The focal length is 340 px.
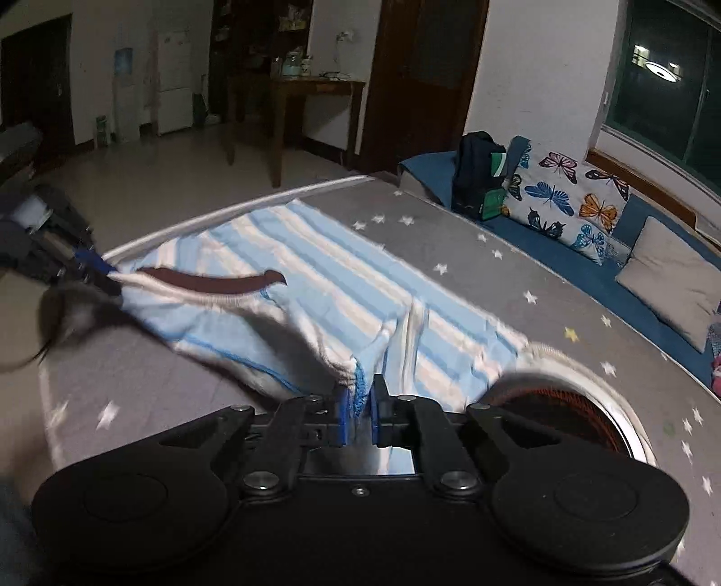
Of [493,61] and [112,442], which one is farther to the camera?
[493,61]

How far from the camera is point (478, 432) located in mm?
77

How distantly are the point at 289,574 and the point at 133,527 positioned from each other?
0.03 meters

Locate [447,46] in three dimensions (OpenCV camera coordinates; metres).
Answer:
(0.581, -1.719, 1.747)

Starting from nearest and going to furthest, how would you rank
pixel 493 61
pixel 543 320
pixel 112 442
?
pixel 112 442 → pixel 543 320 → pixel 493 61

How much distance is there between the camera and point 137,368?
0.22m

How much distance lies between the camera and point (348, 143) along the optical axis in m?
1.92

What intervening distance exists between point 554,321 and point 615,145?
1517mm

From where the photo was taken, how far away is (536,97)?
4.367 ft

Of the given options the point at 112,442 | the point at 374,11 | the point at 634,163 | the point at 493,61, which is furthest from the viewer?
the point at 374,11

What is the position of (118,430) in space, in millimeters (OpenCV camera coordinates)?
(-180, 96, 187)

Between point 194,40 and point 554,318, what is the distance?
4.25 metres

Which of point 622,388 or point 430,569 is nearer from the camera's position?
point 430,569

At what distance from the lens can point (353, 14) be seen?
5.708 ft

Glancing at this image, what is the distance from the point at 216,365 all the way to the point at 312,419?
15.0cm

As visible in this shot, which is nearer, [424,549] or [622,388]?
[424,549]

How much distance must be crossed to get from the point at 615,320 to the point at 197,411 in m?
0.42

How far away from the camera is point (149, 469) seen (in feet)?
0.16

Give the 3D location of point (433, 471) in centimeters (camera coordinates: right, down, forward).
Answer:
(1.4, 3.3, 5.7)

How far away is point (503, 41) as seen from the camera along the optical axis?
132.3 centimetres

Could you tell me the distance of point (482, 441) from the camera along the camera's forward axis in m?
0.07

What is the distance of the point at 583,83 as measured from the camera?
114.5 cm

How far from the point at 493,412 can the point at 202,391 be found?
0.20 metres
